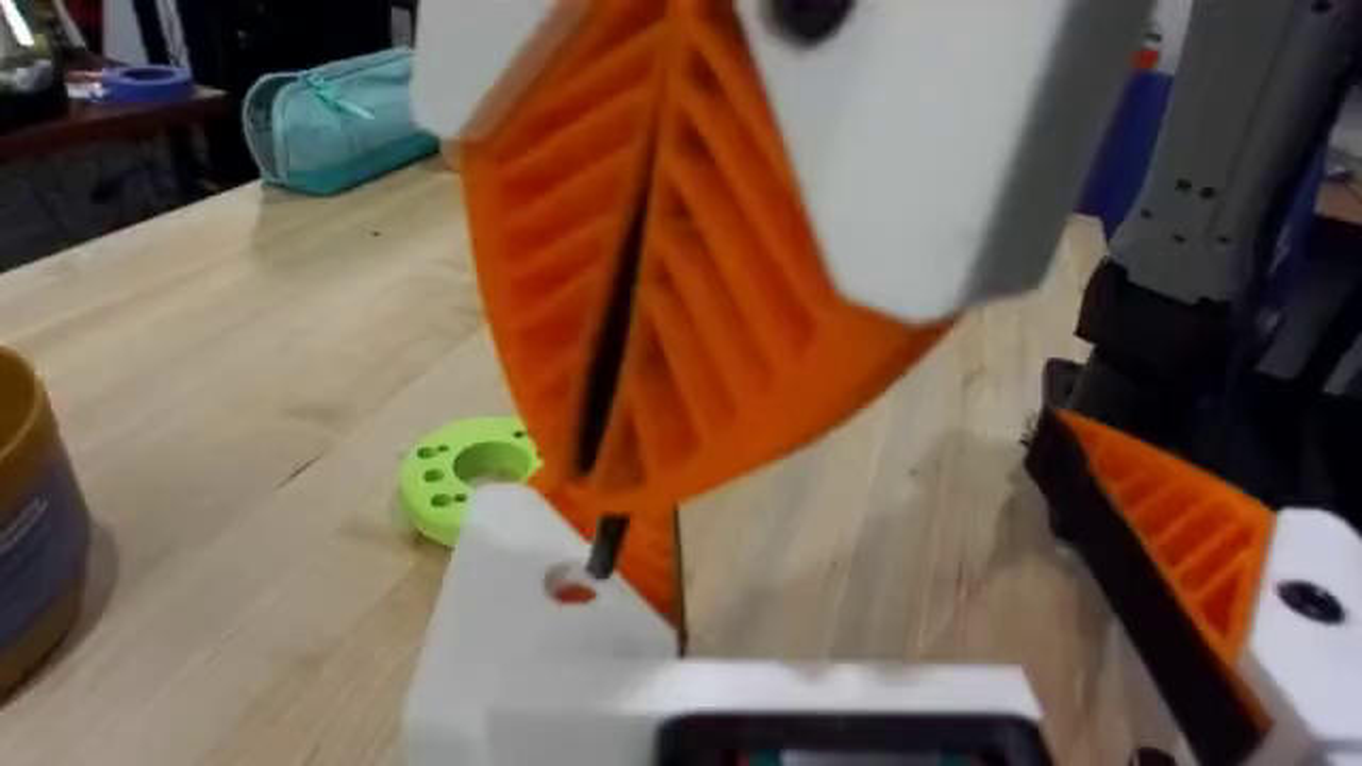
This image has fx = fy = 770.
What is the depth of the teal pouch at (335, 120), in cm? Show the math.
Real span ≈ 10.3 cm
Edges: (320, 67), (355, 186)
Apparent span = √((355 - 320)² + (186 - 67)²) = 124 px
Distance from the camera = focal length × real span / apparent span = 770 × 10.3 / 124 = 64.0 cm
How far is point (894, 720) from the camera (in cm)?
8.4
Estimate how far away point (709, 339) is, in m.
0.115
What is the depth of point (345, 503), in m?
0.376
